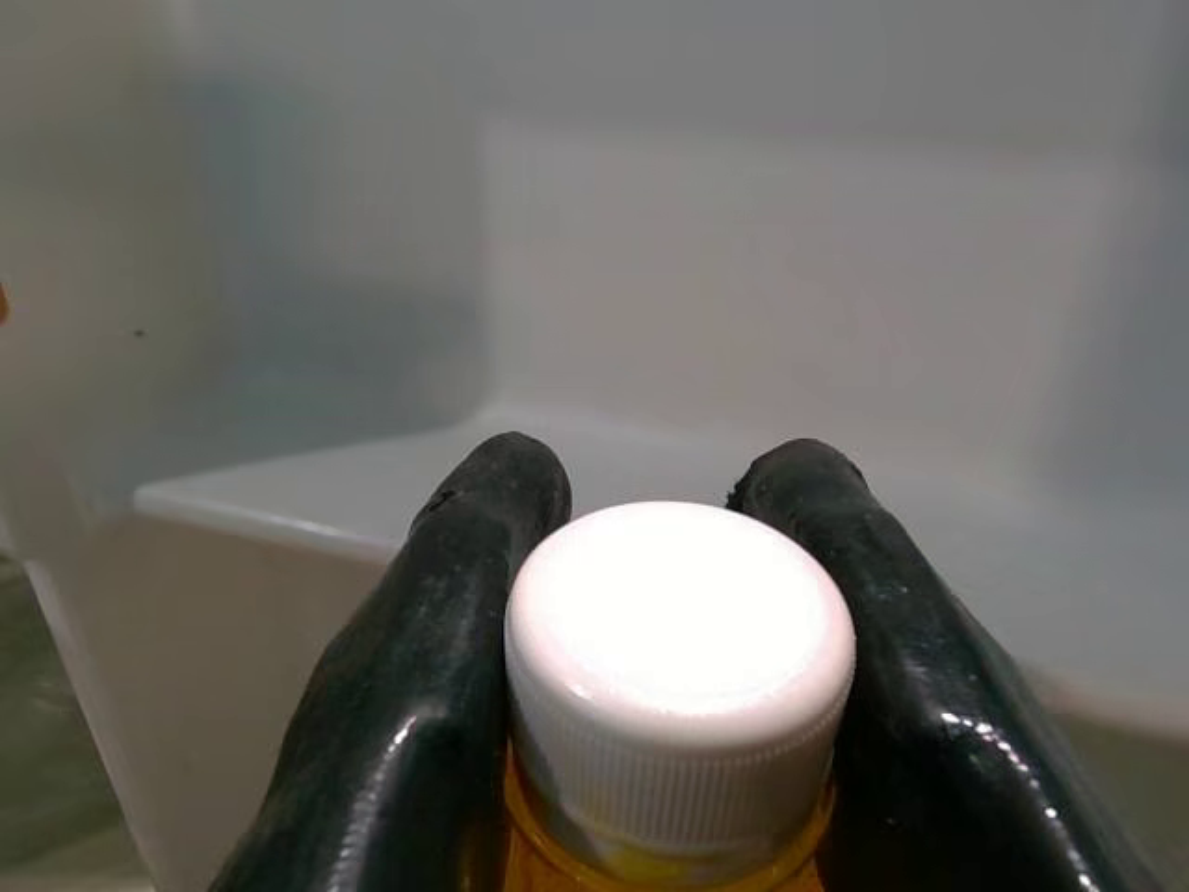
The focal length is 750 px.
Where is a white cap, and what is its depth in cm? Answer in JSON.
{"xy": [679, 640], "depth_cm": 5.8}
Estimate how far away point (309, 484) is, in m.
0.21
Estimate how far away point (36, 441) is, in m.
0.19
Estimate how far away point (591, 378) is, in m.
0.22
